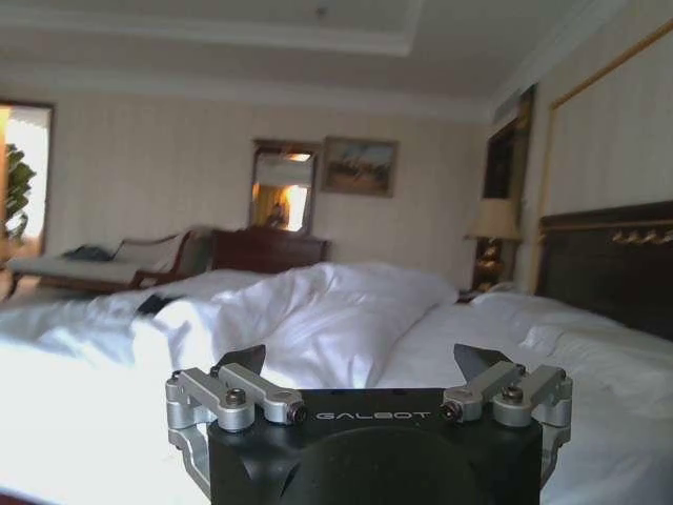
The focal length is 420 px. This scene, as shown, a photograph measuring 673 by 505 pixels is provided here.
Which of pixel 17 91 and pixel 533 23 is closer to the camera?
pixel 533 23

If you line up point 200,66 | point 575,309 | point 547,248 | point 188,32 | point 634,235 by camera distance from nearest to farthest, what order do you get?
point 634,235
point 575,309
point 547,248
point 188,32
point 200,66

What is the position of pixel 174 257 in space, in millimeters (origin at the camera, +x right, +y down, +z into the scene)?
(-1553, -6, 3920)

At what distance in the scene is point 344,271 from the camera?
1440 mm

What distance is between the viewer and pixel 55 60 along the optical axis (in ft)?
14.29

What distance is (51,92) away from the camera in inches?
181.27

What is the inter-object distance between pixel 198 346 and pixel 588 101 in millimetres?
2597

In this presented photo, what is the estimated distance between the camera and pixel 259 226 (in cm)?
455.0

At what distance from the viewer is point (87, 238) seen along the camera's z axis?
4.67 meters

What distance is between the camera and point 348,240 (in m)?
4.53

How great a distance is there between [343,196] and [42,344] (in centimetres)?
370.1

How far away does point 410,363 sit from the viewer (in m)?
1.25

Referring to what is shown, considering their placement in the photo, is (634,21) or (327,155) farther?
(327,155)

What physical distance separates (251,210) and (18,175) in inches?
120.50

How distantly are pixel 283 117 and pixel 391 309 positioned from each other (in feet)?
11.84

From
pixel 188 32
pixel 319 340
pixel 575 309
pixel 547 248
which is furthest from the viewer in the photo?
pixel 188 32

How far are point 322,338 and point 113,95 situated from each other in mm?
4746

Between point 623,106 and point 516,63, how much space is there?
1636 mm

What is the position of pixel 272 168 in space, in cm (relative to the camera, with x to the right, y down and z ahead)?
(-70.6, -96.6, 450.1)

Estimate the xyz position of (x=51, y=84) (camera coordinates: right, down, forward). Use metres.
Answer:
(-3.204, -1.935, 4.600)

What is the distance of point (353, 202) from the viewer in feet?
14.78

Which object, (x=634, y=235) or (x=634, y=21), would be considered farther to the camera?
(x=634, y=21)

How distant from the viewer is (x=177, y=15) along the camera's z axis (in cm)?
340.5
